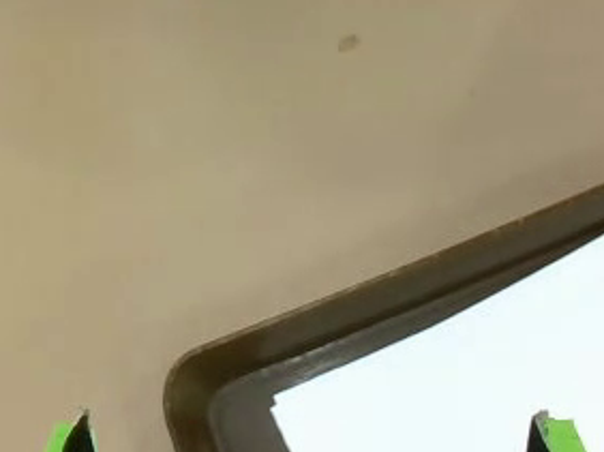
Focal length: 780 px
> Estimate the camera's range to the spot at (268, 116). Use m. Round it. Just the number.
0.53
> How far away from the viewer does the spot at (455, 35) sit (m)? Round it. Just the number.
0.54
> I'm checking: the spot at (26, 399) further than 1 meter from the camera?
nope
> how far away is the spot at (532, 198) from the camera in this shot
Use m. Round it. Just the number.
0.48
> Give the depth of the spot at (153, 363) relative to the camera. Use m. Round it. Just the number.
0.47
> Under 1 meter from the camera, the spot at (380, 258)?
yep
